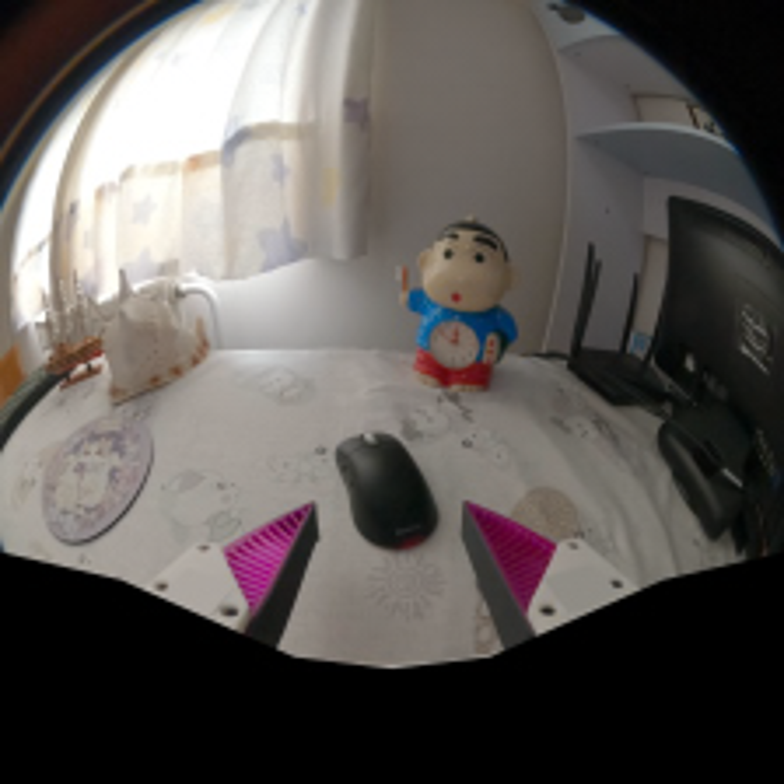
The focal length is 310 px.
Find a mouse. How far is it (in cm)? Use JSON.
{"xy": [393, 505], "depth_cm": 22.0}
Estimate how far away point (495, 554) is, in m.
0.099
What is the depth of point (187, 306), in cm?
62.9
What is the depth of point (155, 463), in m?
0.249
